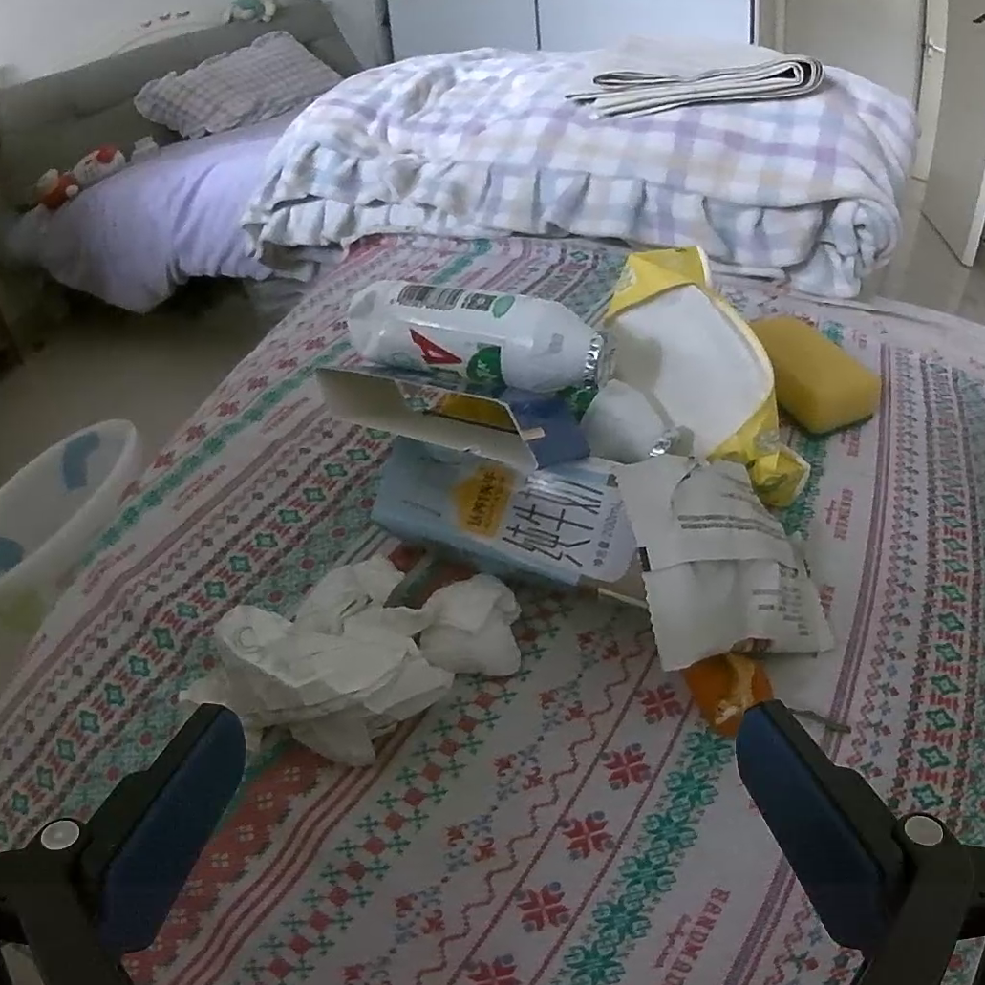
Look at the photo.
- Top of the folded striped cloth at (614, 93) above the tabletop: 19 cm
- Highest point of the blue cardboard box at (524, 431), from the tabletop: 9 cm
